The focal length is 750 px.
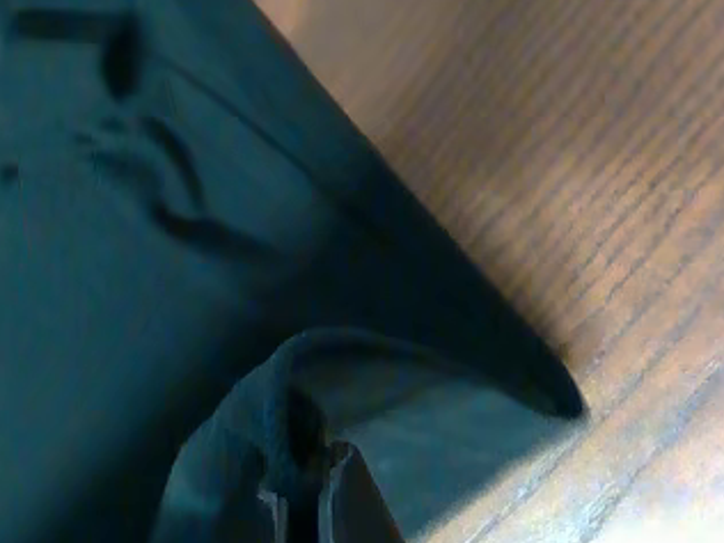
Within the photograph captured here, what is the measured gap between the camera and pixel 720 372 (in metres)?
0.189

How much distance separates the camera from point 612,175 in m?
0.196

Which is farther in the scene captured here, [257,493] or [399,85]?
[399,85]

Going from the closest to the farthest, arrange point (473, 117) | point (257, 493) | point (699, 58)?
point (257, 493) → point (699, 58) → point (473, 117)

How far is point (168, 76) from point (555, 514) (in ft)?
0.594

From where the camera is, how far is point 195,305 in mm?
246

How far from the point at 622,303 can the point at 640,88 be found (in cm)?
5.5

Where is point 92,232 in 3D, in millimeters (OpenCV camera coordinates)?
(-97, -14, 260)

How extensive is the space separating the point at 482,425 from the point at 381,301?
4.5 cm

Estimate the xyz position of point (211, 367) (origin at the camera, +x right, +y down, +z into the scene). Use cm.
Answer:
(-5.0, 3.2, 24.5)

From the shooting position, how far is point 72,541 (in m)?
0.274

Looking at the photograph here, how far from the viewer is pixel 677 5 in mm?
188

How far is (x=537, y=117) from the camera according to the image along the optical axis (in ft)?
0.665

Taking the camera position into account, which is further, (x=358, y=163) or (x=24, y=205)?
(x=24, y=205)

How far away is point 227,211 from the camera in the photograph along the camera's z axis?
9.44 inches

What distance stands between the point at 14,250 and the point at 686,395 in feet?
0.765

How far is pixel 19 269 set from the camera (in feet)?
0.906

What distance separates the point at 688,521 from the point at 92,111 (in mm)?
222

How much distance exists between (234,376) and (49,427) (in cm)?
8.5

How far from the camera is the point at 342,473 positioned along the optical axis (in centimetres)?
8.3

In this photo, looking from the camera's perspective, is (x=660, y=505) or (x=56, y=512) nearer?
(x=660, y=505)

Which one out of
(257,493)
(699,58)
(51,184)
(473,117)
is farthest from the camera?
(51,184)

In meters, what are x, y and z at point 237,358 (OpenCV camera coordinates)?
(-0.041, 0.028, 0.242)
